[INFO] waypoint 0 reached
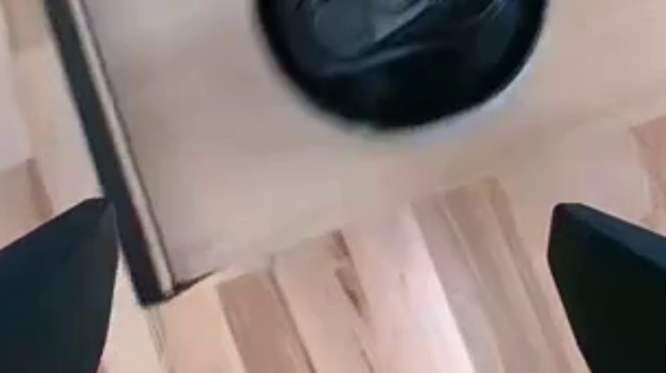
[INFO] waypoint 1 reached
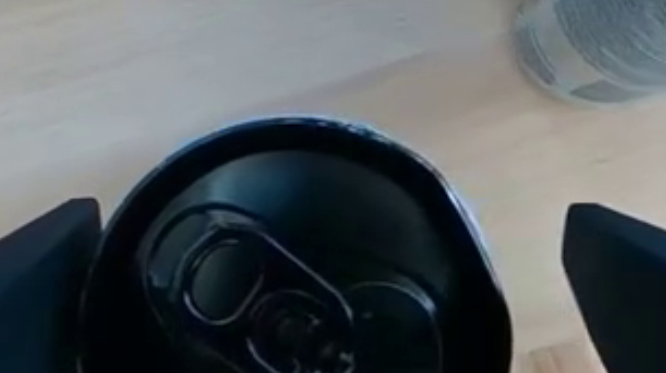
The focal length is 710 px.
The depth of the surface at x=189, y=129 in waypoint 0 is 29.9 centimetres.
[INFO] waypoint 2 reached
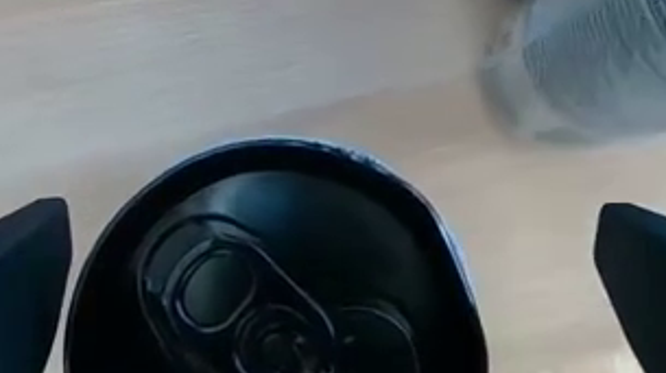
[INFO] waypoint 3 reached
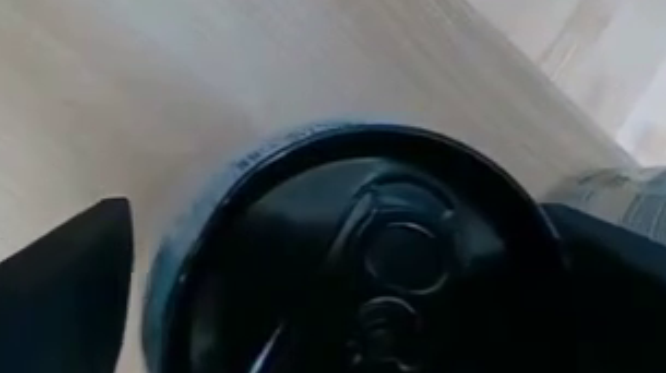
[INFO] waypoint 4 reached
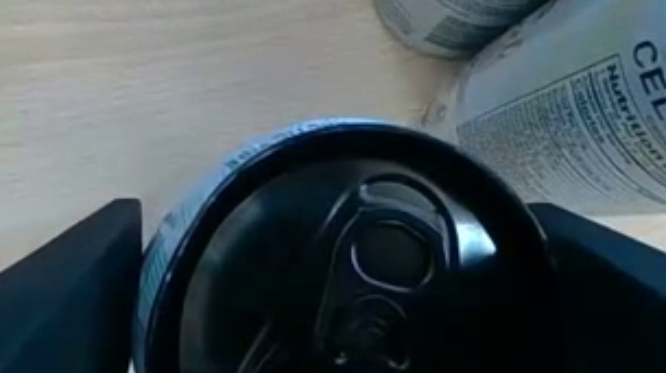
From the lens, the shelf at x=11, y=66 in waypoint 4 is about 23.7 centimetres away.
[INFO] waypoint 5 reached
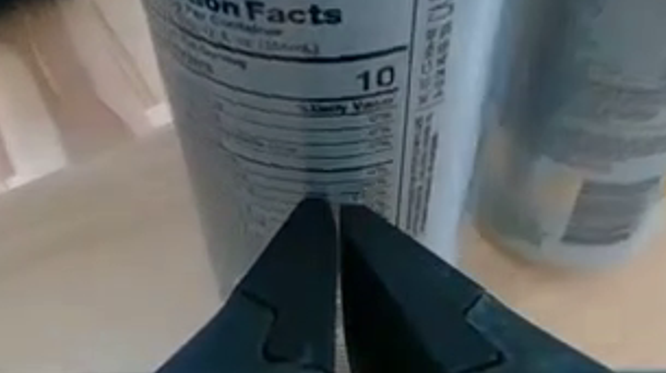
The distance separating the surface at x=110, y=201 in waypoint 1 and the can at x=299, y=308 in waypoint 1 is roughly 17.7 centimetres.
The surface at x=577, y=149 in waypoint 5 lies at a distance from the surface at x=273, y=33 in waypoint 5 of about 10.7 centimetres.
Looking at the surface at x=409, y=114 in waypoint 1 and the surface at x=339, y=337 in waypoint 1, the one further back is the surface at x=409, y=114 in waypoint 1.
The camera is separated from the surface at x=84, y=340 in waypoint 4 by 7.7 centimetres.
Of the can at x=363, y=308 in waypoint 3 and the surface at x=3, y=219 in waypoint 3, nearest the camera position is the can at x=363, y=308 in waypoint 3.
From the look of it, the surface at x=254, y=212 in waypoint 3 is 9.5 centimetres from the camera.
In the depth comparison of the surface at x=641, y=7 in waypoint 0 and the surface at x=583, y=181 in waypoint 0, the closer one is the surface at x=641, y=7 in waypoint 0.
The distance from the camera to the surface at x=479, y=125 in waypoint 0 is 28.3 centimetres.
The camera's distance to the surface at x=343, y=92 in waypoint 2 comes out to 25.5 centimetres.
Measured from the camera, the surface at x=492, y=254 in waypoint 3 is 10.0 centimetres away.
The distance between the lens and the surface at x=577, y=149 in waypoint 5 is 17.1 centimetres.
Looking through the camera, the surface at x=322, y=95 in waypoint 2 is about 25.4 centimetres away.
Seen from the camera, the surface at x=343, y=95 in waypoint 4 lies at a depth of 25.6 centimetres.
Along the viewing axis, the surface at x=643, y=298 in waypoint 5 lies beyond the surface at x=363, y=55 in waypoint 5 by 12.4 centimetres.
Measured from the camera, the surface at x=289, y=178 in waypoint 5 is 10.7 centimetres away.
